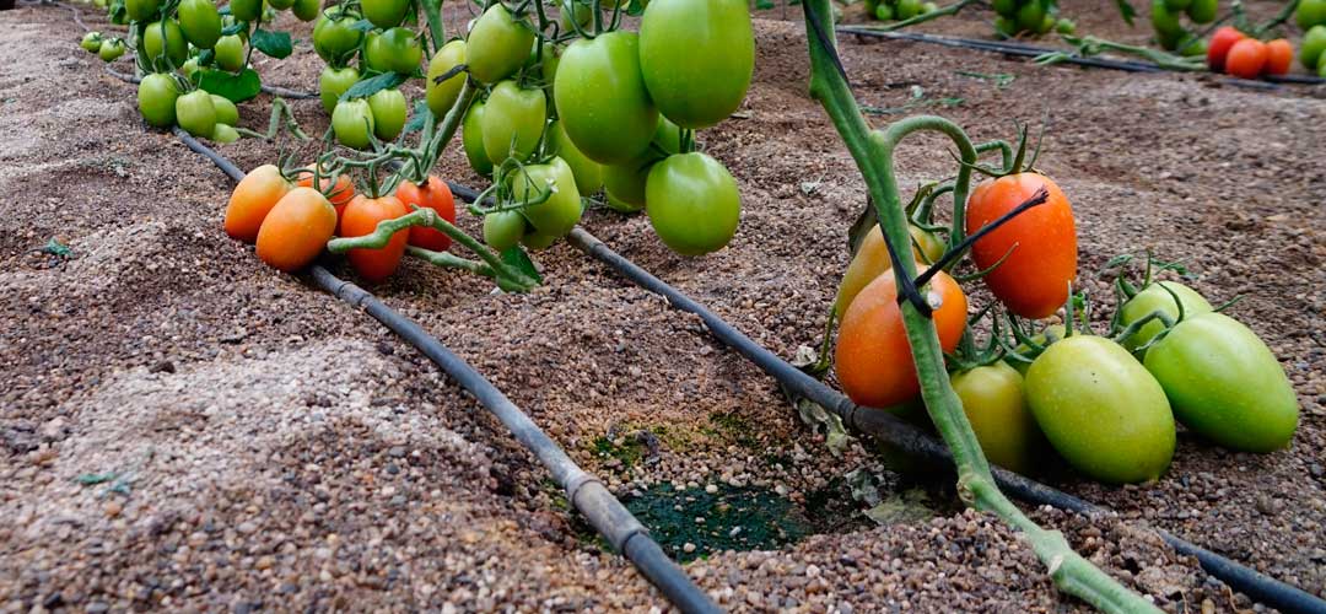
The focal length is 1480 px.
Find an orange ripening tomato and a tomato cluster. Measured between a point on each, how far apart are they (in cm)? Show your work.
Orange ripening tomato: at (1027, 243), depth ≈ 65.0 cm
Tomato cluster: at (1061, 364), depth ≈ 65.2 cm
Difference in the image plane ≈ 5.5 cm
Depth difference = 65.2 − 65.0 = 0.2 cm
Total distance = √(difference in the image plane² + depth difference²) = √(5.5² + 0.2²) = 5.5 cm
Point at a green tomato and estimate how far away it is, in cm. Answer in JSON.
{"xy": [1103, 410], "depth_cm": 64.2}
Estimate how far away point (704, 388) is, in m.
0.805
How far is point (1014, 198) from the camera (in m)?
0.651
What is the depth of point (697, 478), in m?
0.735
